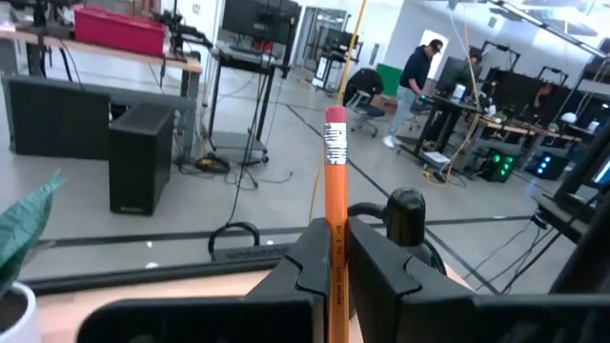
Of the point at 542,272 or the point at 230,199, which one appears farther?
the point at 542,272

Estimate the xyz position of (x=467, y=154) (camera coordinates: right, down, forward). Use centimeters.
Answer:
(228.3, -28.3, 438.4)

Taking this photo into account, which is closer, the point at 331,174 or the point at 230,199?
the point at 331,174

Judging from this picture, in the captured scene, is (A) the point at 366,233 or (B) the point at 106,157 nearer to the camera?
(A) the point at 366,233

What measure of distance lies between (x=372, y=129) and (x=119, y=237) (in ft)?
14.22

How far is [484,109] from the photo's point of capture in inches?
167.06

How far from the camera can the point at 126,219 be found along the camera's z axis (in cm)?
187.8

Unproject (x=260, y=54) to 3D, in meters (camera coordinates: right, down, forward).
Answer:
(-0.414, -1.062, 2.728)

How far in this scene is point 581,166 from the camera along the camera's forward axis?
962mm

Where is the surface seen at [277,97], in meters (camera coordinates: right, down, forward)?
(-0.510, -1.326, 5.319)

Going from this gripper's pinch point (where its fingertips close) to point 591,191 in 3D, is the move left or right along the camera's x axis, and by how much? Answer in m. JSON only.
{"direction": "right", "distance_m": 0.898}

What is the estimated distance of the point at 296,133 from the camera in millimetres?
4270

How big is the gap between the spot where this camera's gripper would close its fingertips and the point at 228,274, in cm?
53.1

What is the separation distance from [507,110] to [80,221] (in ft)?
17.04

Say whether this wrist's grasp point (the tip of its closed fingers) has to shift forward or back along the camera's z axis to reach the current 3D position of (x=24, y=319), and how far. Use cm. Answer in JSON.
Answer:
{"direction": "forward", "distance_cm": 24.1}

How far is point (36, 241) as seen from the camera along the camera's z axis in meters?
0.34

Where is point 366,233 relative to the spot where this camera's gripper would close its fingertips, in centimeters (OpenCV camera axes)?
(0.7, -0.2, -1.9)

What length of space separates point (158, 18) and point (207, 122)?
100.8cm

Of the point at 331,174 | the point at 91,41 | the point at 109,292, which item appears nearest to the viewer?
the point at 331,174

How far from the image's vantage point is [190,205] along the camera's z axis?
2.18m

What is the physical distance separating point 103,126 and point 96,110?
4.69 inches

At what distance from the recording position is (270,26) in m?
2.52

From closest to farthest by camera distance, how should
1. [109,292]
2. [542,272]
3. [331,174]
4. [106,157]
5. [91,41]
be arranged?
[331,174] < [109,292] < [91,41] < [106,157] < [542,272]

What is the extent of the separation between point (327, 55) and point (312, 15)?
738 millimetres

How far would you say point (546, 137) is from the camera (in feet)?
16.21

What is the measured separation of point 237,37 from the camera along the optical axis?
106.31 inches

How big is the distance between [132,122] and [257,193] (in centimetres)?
111.4
